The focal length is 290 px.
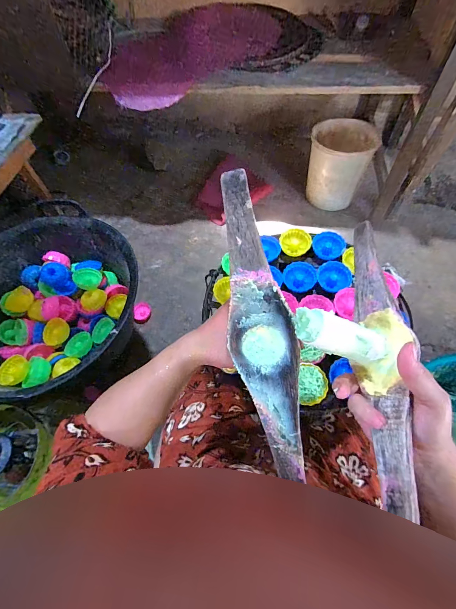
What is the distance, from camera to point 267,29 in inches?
34.28

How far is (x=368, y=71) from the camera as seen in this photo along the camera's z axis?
0.82 meters

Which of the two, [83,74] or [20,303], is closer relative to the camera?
[20,303]

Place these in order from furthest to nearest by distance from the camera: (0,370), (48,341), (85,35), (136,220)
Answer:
1. (136,220)
2. (85,35)
3. (48,341)
4. (0,370)

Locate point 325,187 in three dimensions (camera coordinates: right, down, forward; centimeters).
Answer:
(36.2, -43.2, 108.5)

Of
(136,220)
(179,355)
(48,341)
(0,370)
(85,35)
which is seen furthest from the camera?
(136,220)

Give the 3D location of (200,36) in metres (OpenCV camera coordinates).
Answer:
(-0.086, -0.830, 0.909)

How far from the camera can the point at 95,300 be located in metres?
0.69

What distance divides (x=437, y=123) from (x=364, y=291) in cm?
84.2

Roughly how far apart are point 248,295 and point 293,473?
18.3cm

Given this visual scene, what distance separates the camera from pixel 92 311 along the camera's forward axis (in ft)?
2.24

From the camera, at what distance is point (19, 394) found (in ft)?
1.63

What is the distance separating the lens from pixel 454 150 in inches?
49.19

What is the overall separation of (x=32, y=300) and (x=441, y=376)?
1.02 meters

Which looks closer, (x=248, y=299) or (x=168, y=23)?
(x=248, y=299)

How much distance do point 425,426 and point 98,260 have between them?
731 mm

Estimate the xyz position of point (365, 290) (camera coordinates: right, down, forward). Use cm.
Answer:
(15.2, -1.6, 32.3)

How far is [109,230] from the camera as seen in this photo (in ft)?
2.21

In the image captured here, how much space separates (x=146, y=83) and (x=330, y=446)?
3.770 feet

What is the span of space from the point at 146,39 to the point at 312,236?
86.4cm

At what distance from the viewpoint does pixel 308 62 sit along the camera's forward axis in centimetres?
82.0

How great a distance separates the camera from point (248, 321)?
26.5 centimetres

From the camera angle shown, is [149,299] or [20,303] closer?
[20,303]
